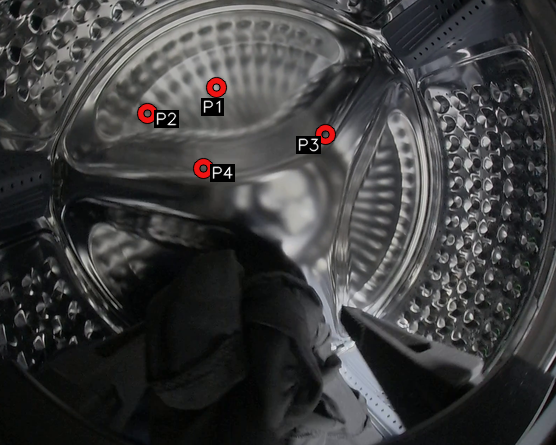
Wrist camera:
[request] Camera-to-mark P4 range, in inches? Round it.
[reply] 6
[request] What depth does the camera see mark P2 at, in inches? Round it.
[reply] 5
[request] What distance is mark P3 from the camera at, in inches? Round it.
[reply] 6
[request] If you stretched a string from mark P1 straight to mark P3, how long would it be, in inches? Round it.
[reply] 4
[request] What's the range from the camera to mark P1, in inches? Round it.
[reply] 5
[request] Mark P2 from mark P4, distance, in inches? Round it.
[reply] 3
